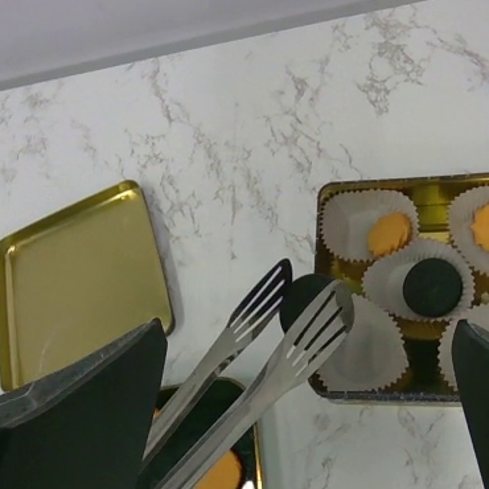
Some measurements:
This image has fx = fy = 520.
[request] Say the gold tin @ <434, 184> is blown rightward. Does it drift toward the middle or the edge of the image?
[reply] The edge
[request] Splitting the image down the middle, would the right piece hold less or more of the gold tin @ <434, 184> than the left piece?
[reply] More
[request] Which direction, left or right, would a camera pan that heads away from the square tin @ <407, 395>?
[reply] Left
